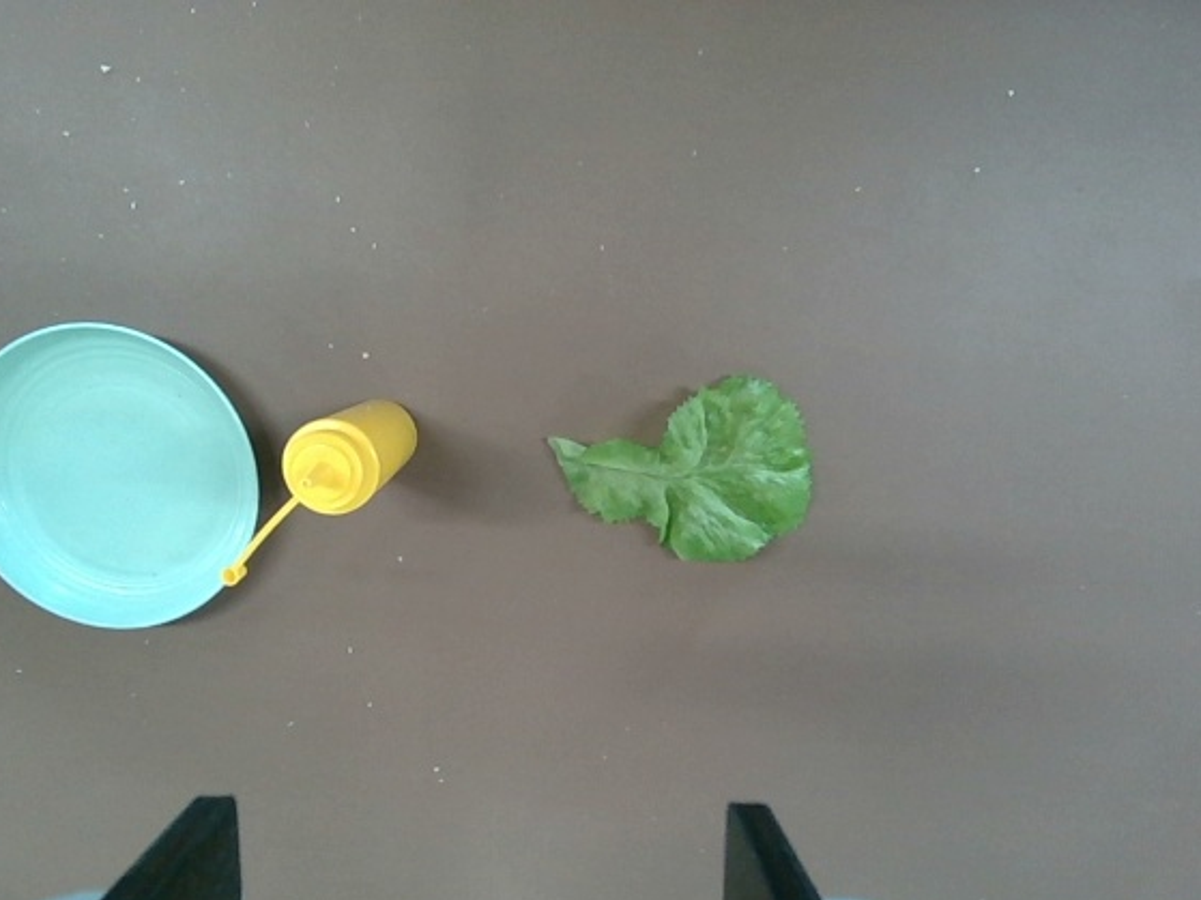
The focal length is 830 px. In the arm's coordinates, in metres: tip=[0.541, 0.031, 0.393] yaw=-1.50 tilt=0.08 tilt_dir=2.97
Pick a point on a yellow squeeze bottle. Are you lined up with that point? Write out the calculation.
Yellow squeeze bottle: at (340, 456)
Spot straight below the gripper: (534, 494)
Error right in the picture ≈ -0.088 m
Error up in the picture ≈ 0.044 m
Picture right, in the arm's axes = (cos(yaw), sin(yaw)) = (cos(-1.50), sin(-1.50)) = (0.071, -0.997)
Picture up, in the arm's axes = (-sin(yaw), cos(yaw)) = (0.997, 0.071)
Move = error right * picture right + error up * picture up = -0.088 * (0.071, -0.997) + 0.044 * (0.997, 0.071) = (0.038, 0.091) m
New position = tip + move = (0.541, 0.031) + (0.038, 0.091) = (0.579, 0.122) m
Length of the move = sqrt(0.038^2 + 0.091^2) = 0.099 m
Lined up (within 0.02 m)? 0.099 >= 0.02, so no
